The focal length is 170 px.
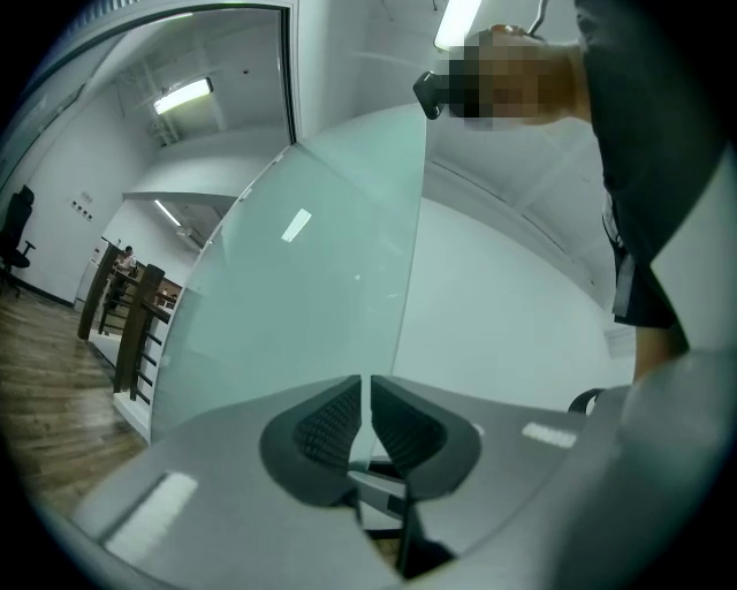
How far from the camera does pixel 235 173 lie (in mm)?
1108

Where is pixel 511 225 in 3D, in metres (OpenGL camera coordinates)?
(1.221, 0.568, -1.164)

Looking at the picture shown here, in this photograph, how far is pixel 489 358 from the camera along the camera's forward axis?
2.361ft

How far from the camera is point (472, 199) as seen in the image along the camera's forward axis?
3.957ft

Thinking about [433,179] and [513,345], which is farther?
[433,179]

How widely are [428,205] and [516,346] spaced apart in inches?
38.15

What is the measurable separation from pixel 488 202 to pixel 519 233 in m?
0.377

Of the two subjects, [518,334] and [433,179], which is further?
[433,179]

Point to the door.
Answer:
(310,301)

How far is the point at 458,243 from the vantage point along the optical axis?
91.7 cm

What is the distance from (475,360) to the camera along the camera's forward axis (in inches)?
28.05

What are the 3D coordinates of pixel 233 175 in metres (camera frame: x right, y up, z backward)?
(-1.144, 1.000, -1.098)

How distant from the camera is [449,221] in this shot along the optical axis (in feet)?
3.163

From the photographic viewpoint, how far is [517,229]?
115.7cm

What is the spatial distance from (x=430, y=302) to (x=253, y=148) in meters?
2.081

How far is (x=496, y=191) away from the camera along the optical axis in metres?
1.346

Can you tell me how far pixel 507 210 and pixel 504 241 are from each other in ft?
1.809
